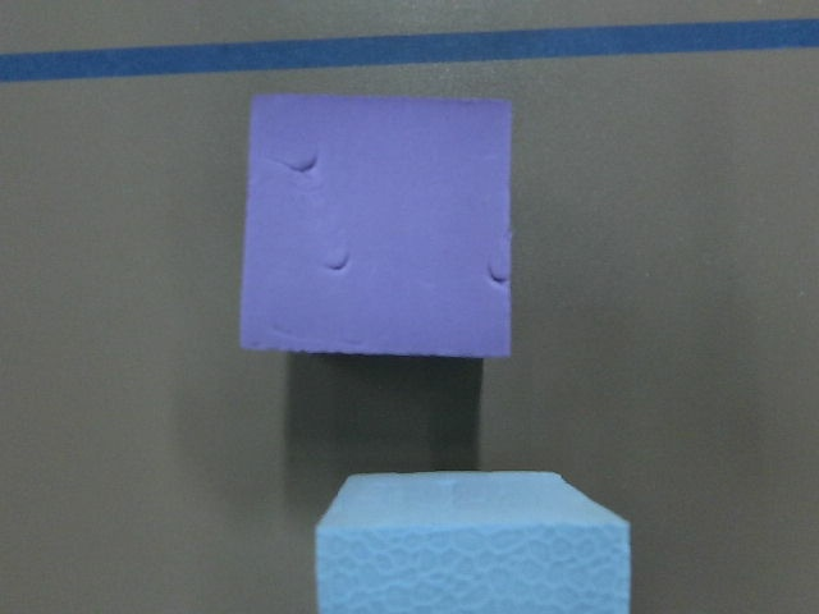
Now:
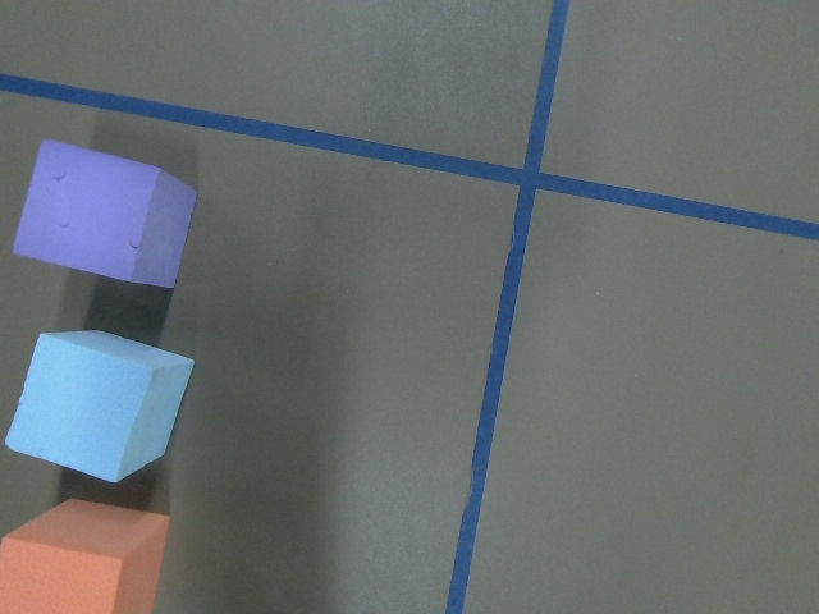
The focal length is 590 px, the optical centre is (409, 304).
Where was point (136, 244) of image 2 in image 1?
[502, 274]
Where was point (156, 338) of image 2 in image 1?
[472, 454]
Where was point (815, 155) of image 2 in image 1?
out of view
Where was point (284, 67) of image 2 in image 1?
out of view
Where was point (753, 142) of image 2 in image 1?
out of view
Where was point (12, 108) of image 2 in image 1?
[131, 100]
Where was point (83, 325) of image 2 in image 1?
[335, 457]
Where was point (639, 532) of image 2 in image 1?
out of view
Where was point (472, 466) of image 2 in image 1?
out of view
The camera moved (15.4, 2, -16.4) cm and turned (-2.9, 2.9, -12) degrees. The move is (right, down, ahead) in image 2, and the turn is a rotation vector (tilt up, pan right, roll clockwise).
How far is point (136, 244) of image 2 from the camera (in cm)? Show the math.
Same point in image 1: (502, 274)
Lens distortion: small
Without the rotation = (502, 274) rotated by (2.9, -2.9, 12) degrees = (479, 261)
Shift in x = 479 - 136 = 343 px
Pixels from centre = 479 - 409 = 70 px
Depth = (focal length * move right - pixels from centre * move ahead) / shift = (590 * 15.4 - 70 * (-16.4)) / 343 = (9086 - (-1148)) / 343 = 10234 / 343 = 29.8 cm
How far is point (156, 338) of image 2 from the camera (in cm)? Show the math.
Same point in image 1: (472, 454)
Lens distortion: small
Without the rotation = (472, 454) rotated by (2.9, -2.9, 12) degrees = (413, 429)
Shift in x = 413 - 156 = 257 px
Pixels from centre = 413 - 409 = 4 px
Depth = (focal length * move right - pixels from centre * move ahead) / shift = (590 * 15.4 - 4 * (-16.4)) / 257 = (9086 - (-65.6)) / 257 = 9151.6 / 257 = 35.6 cm
